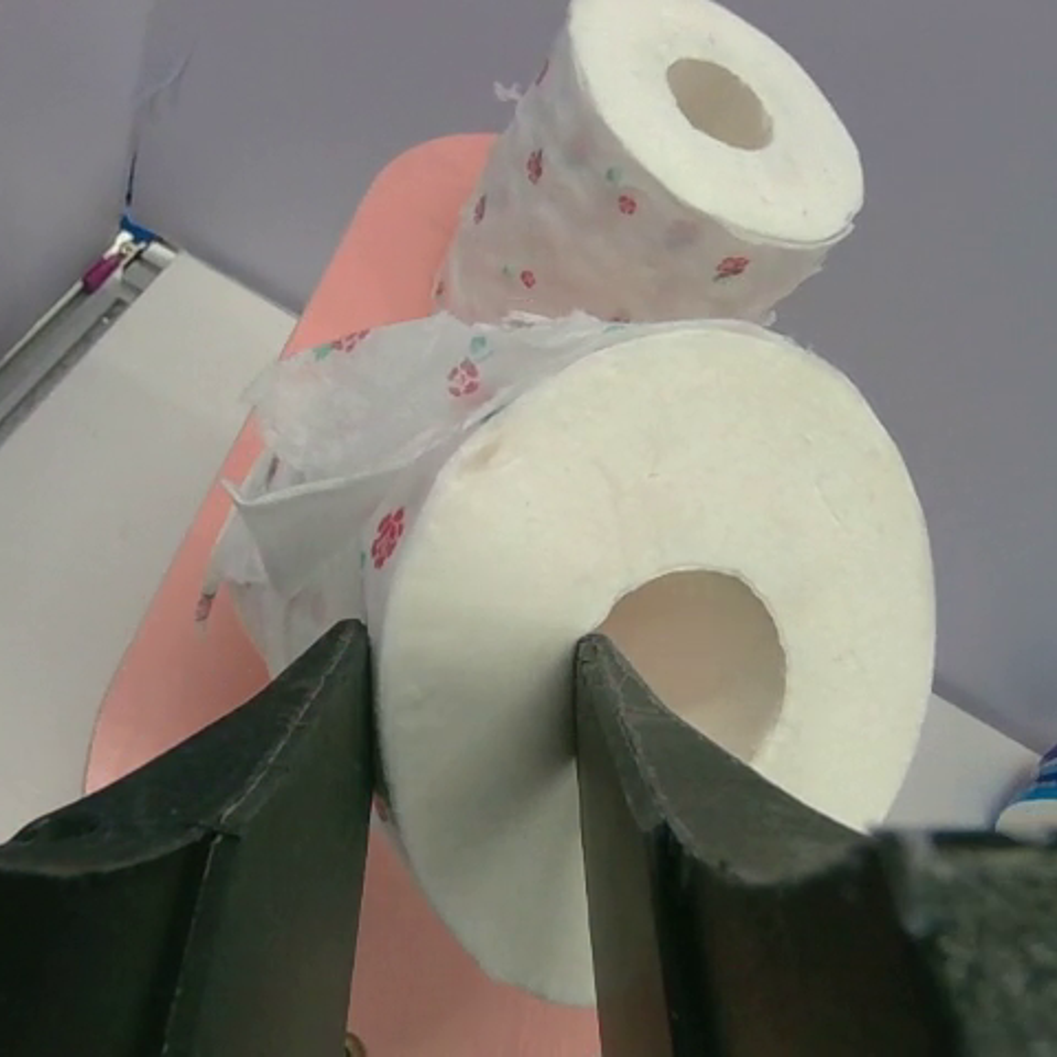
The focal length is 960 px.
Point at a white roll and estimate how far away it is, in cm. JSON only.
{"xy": [661, 208], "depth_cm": 26.3}
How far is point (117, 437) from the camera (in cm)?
68.5
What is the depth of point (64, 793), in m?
0.56
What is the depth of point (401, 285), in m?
0.36
